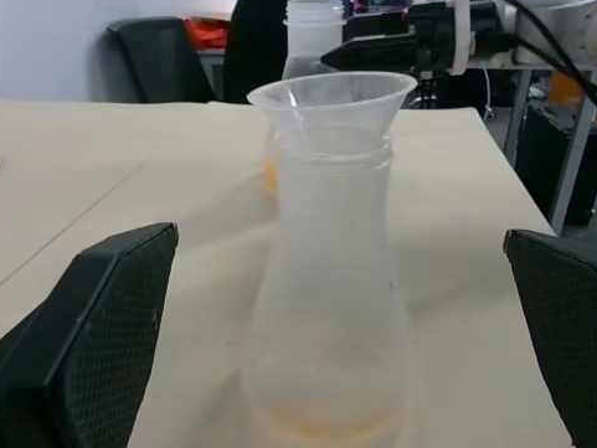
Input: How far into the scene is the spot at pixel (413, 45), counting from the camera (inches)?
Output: About 12.9 in
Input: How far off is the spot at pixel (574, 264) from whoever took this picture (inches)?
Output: About 2.9 in
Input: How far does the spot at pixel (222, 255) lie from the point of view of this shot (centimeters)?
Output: About 33.2 cm
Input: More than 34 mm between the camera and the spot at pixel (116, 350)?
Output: Yes
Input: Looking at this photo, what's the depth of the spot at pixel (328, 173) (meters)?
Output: About 0.161 m
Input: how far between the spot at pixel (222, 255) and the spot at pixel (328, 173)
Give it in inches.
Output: About 7.3 in
